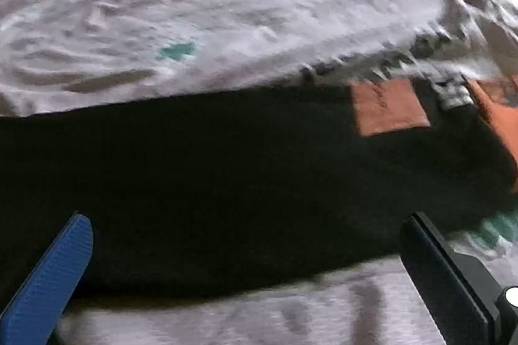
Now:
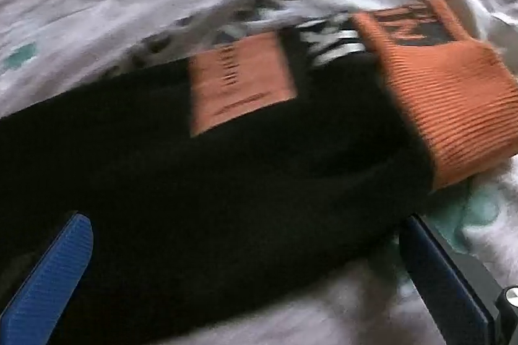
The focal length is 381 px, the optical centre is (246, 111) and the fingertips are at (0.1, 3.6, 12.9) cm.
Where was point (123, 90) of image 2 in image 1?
[297, 97]
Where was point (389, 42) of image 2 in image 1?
[489, 100]
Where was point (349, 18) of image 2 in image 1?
[465, 81]
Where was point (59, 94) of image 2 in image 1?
[235, 89]
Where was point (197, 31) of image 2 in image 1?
[354, 67]
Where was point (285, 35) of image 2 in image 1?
[416, 83]
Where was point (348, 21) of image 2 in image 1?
[464, 82]
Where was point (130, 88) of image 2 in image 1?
[304, 97]
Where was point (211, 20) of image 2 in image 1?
[365, 62]
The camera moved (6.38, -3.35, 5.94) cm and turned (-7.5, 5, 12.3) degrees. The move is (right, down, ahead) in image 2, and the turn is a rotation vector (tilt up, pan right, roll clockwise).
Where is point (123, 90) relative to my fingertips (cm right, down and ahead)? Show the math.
In image 1: (297, 97)
Lens distortion: small
Without the rotation = (297, 97) rotated by (7.5, -5, -12.3) degrees = (255, 40)
Parallax in x = 255 - 123 = 132 px
Pixels from centre = 255 - 246 = 9 px
Depth = (focal length * move right - pixels from centre * move ahead) / parallax = (381 * 6.38 - 9 * 5.94) / 132 = (2430.78 - 53.46) / 132 = 2377.32 / 132 = 18.0 cm
Right of the camera: about -6.0 cm
Down from the camera: about -1.0 cm
Offset = (right, down, depth) - fingertips = (-6.0, -1.0, 18.0) - (0.1, 3.6, 12.9) = (-6.1, -4.6, 5.1) cm
Would the fingertips close on that exact spot? no
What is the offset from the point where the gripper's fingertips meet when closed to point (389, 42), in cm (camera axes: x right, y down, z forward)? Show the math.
In image 1: (489, 100)
Lens distortion: too large to triangulate
Estimated depth: about 14.2 cm
Right of the camera: about 5.7 cm
Down from the camera: about -2.7 cm
Offset = (right, down, depth) - fingertips = (5.7, -2.7, 14.2) - (0.1, 3.6, 12.9) = (5.6, -6.3, 1.3) cm
Would the fingertips close on that exact spot? no
